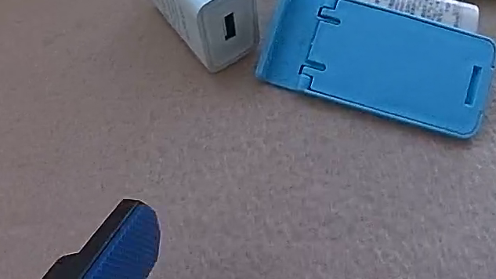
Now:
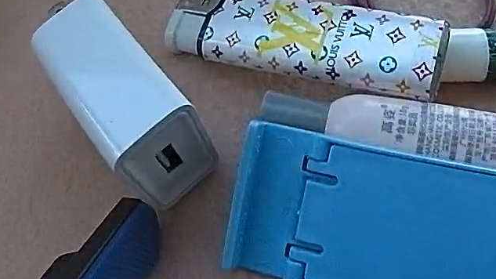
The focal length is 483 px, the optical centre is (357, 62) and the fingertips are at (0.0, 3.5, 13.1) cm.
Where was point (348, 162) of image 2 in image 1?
[347, 10]
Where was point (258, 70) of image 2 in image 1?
out of view
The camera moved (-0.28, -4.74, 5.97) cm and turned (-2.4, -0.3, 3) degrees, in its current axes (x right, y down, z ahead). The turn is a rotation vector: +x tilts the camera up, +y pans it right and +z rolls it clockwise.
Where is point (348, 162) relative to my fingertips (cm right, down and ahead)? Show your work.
Match in image 1: (347, 10)
Lens distortion: small
With the camera's turn undone = (347, 10) rotated by (2.4, 0.3, -3) degrees = (346, -10)
Disparity in y = -10 - 162 = -172 px
Pixels from centre = -10 - 62 = -72 px
Depth = (focal length · move down - pixels from centre · move ahead) / disparity = (483 · (-4.74) - (-72) · 5.97) / (-172) = (-2289.42 - (-429.84)) / (-172) = -1859.58 / (-172) = 10.8 cm
Right of the camera = (x - centre x) · depth / focal length = (348 - 357) · 10.8 / 483 = -0.2 cm
Down from the camera = (y - centre y) · depth / focal length = (162 - 62) · 10.8 / 483 = 2.2 cm
From the fingertips = (right, down, depth) - fingertips = (-0.2, 2.2, 10.8) - (0.0, 3.5, 13.1) = (-0.2, -1.3, -2.3) cm
Would closing now pinch that exact spot? maybe
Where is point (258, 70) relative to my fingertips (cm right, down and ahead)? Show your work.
Match in image 1: out of view, so can't triangulate
Depth by eye ≈ 14.1 cm
Right of the camera = (x - centre x) · depth / focal length = (258 - 357) · 14.1 / 483 = -2.9 cm
Down from the camera = (y - centre y) · depth / focal length = (70 - 62) · 14.1 / 483 = 0.2 cm
From the fingertips = (right, down, depth) - fingertips = (-2.9, 0.2, 14.1) - (0.0, 3.5, 13.1) = (-2.9, -3.3, 1.0) cm
Would closing now pinch that exact spot? no
